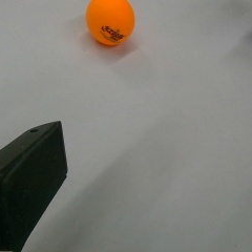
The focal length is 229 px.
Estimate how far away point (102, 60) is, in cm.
19.1
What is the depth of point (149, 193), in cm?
14.7
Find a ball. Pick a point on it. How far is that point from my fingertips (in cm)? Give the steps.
Where the fingertips would meet: at (173, 130), depth ≈ 11.2 cm
Ball: at (110, 21), depth ≈ 17.4 cm
Ahead = object depth - fingertip depth = 17.4 - 11.2 = 6.2 cm
Right of the fingertips ≈ -4.3 cm
Down from the fingertips ≈ -8.2 cm
Straight-line distance = √(ahead² + right² + down²) = √(6.2² + (-4.3)² + (-8.2)²) = 11.1 cm
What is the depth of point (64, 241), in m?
0.122
